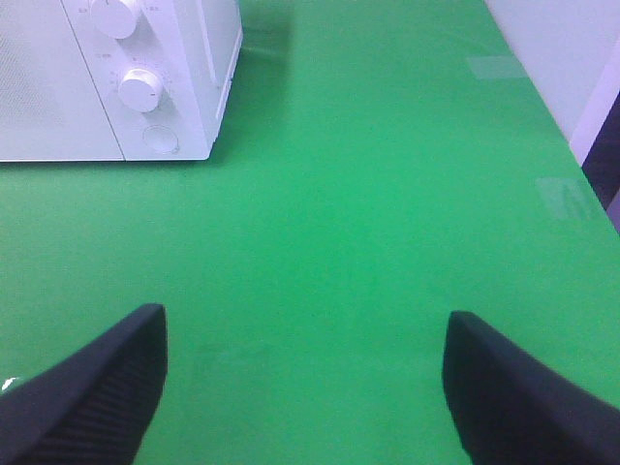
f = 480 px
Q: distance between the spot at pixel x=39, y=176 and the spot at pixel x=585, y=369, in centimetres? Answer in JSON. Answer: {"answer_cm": 54.7}
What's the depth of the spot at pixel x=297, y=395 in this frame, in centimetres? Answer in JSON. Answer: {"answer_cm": 35.8}
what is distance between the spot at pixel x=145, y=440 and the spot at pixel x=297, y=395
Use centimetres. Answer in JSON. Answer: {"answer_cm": 11.0}
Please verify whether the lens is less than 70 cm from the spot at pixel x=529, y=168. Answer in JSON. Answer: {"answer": true}
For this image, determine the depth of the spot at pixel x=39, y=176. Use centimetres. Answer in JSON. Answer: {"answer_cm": 52.8}
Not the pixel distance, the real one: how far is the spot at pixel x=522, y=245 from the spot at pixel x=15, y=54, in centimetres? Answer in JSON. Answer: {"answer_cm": 48.4}
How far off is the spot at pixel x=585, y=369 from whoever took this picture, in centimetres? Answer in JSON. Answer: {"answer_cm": 36.6}
